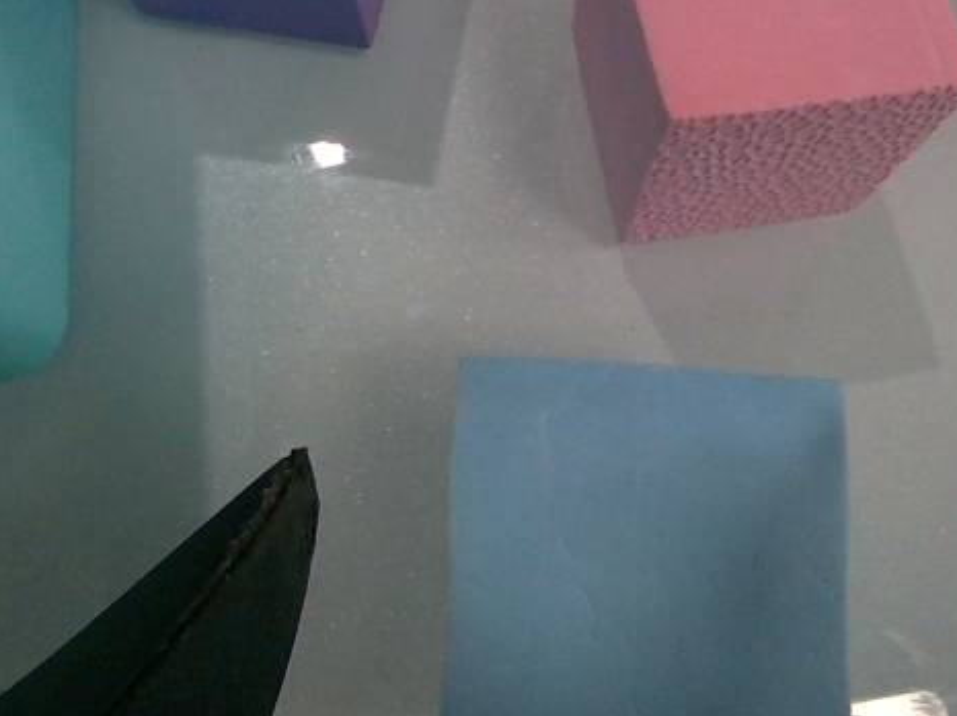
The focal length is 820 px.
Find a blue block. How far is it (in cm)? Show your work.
Pixel: (645, 557)
Edges: (450, 553), (847, 553)
Size in the image = 847 - 450 = 397 px
Actual size ≈ 5.4 cm
Depth = focal length * actual size / size in the image = 820 * 5.4 / 397 = 11.2 cm
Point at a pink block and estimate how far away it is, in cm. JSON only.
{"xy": [771, 13], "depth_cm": 14.4}
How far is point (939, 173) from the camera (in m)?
0.210
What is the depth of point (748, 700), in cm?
10.5
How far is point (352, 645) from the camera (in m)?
0.162
